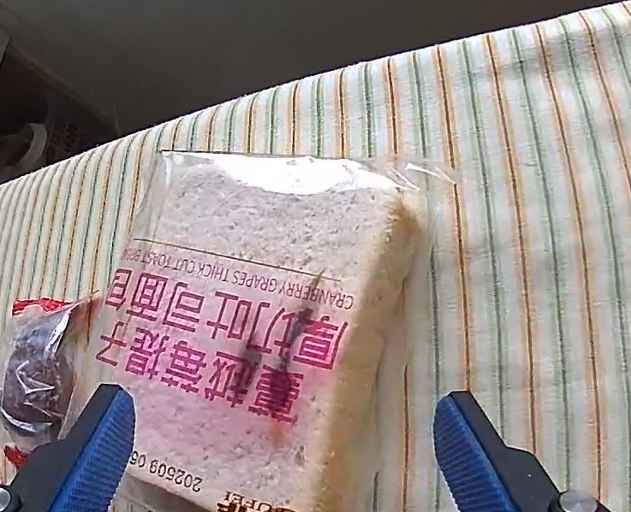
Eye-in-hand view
Which sits in front relative to the camera, point (x=245, y=216) or point (x=431, y=73)?
a) point (x=431, y=73)
b) point (x=245, y=216)
-> b)
Which sits in front relative to the camera, point (x=401, y=321) or point (x=163, y=442)?
a) point (x=163, y=442)
b) point (x=401, y=321)
-> a)
Point (x=372, y=179) is how far from the camera?
a) 47 mm
b) 274 mm
c) 152 mm
d) 84 mm
-> c)
How much distance separates the camera from point (x=468, y=334)?
a) 158 mm
b) 281 mm
-> a)
From the camera, how far is point (x=550, y=235)?
a) 77 mm
b) 110 mm
c) 156 mm
-> c)
How far does point (x=468, y=334) sit from point (x=431, y=73)?
a) 286 mm
b) 98 mm
c) 200 mm
d) 140 mm
-> b)
